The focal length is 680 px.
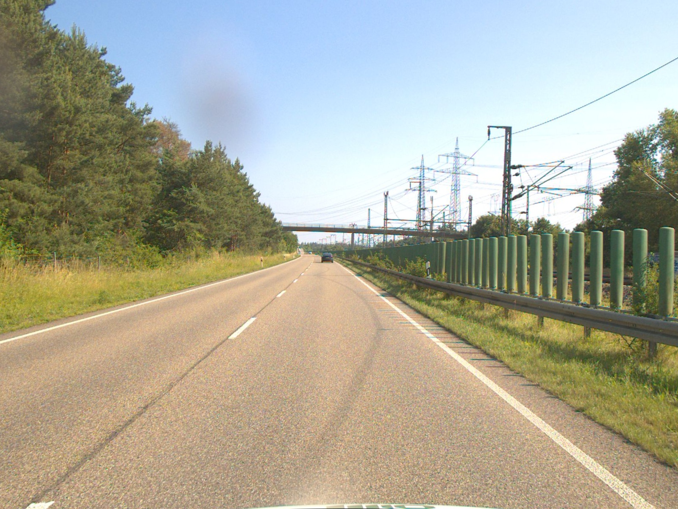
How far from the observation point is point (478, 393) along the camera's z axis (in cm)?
758

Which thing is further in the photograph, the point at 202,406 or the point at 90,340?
the point at 90,340

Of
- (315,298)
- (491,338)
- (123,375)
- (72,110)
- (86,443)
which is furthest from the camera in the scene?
(72,110)

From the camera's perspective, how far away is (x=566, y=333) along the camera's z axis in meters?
13.0

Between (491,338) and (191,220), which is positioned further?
(191,220)

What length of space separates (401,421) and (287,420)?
1.07 meters

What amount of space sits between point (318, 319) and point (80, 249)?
18424mm

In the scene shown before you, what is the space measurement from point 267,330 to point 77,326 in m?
4.05

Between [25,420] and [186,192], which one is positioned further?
[186,192]

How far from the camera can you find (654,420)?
640 cm

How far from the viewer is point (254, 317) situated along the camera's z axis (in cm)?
1623

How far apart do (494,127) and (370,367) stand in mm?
41820

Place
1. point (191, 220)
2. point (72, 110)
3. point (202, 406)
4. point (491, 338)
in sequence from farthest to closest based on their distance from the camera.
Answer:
point (191, 220) > point (72, 110) > point (491, 338) > point (202, 406)

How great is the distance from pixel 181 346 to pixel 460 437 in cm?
650

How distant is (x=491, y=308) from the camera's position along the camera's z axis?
17603 millimetres

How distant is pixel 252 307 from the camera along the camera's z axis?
19.1 m

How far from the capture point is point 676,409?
6758mm

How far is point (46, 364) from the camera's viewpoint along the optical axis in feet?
30.8

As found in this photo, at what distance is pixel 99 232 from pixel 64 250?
388 inches

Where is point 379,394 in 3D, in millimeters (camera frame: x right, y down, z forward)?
(450, 1470, 7538)

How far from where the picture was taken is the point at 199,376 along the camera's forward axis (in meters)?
8.57

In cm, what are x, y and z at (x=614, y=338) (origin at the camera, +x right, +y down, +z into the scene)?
(449, 130, 1112)

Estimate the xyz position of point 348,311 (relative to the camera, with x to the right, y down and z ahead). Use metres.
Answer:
(0.26, 1.43, 18.04)
